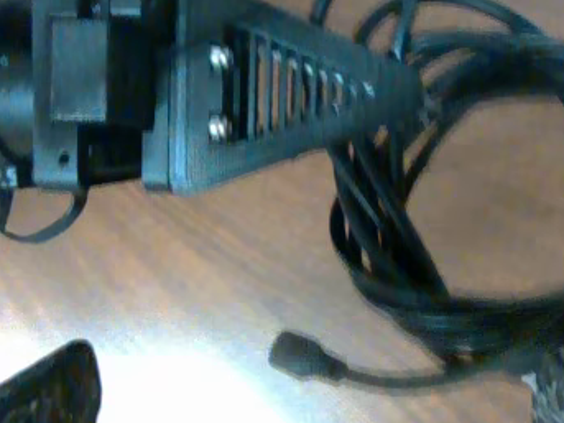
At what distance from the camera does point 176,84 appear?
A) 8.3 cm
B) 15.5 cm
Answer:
B
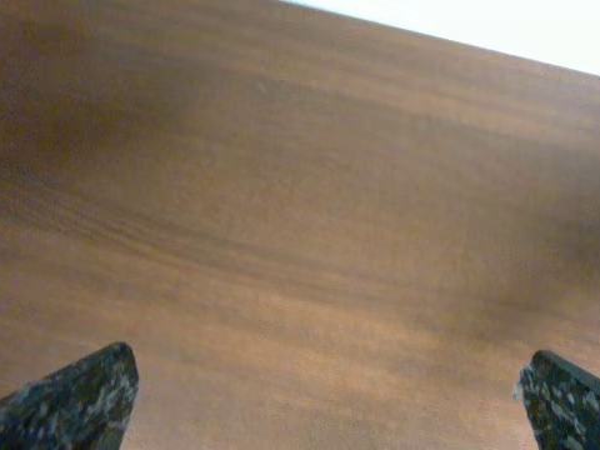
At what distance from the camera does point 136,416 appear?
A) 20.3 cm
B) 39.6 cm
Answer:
B
